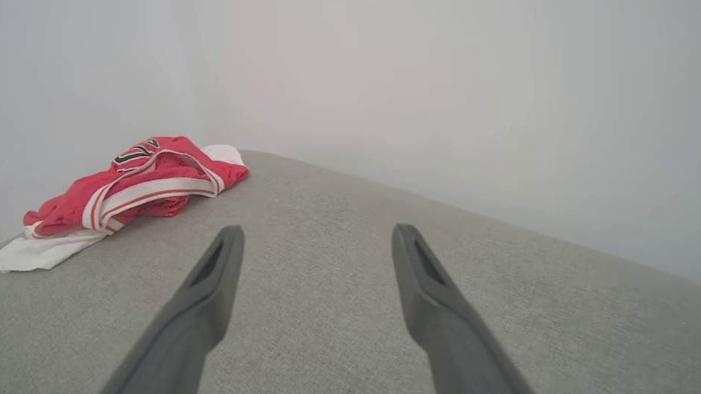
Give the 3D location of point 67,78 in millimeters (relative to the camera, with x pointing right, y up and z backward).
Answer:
(-557, 234, -649)

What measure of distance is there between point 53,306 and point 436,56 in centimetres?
52.6

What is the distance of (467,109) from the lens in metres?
0.520

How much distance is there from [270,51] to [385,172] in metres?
0.309

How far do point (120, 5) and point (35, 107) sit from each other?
10.37 inches

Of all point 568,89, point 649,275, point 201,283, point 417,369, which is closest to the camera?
point 201,283

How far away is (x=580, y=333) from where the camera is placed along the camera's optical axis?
0.952 ft

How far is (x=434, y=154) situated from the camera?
0.578 metres

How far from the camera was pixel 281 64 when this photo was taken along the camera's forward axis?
25.66 inches

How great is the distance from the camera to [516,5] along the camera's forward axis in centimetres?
43.4

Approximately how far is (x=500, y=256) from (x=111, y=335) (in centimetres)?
34.8

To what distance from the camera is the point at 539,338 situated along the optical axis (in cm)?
28.4

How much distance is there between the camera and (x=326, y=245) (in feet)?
1.214

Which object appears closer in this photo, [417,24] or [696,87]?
[696,87]

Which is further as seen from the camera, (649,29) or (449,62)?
(449,62)

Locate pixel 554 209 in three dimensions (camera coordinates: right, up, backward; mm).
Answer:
(270, -15, -523)

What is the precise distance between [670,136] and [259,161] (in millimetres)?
496

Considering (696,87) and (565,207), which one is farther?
(565,207)

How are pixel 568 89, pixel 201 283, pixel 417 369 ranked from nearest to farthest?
1. pixel 201 283
2. pixel 417 369
3. pixel 568 89

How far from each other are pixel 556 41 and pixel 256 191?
15.64 inches

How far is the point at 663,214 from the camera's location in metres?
0.461

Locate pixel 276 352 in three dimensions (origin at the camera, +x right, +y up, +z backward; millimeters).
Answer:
(-54, -113, -271)

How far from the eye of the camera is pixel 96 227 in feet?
1.227
